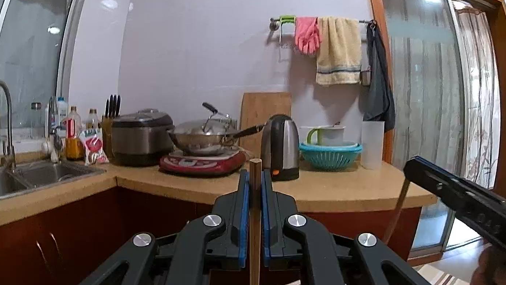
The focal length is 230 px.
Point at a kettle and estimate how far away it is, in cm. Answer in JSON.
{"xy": [284, 152], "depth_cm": 75.6}
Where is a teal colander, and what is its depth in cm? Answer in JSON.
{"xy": [330, 154], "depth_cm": 84.5}
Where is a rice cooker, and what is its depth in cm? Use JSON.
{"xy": [139, 138], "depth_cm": 85.7}
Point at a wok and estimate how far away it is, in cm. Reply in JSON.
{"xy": [204, 138], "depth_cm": 85.2}
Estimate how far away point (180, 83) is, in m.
1.281
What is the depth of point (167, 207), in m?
0.681
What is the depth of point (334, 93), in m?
1.113
